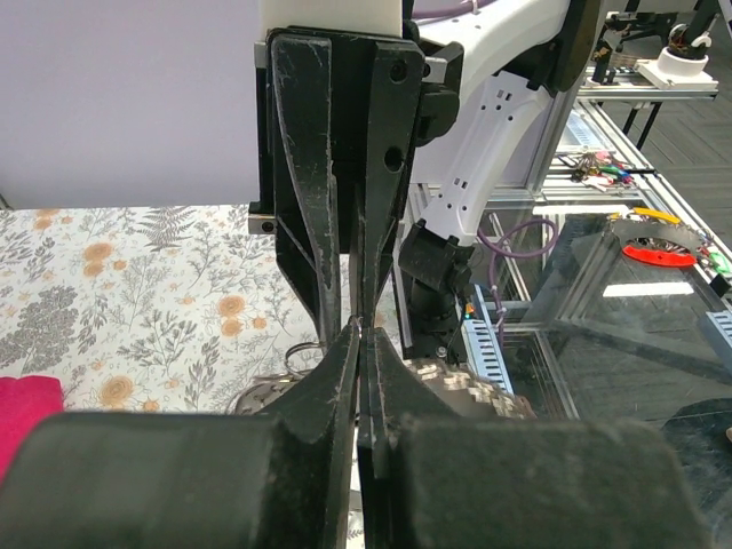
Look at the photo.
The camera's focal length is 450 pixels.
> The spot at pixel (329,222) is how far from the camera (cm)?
16.9
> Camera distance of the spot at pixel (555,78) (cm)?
45.4
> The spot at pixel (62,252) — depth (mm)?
720
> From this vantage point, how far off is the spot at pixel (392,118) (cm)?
17.2
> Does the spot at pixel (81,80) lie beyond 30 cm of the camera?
Yes.
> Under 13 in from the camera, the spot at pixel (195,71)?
No.
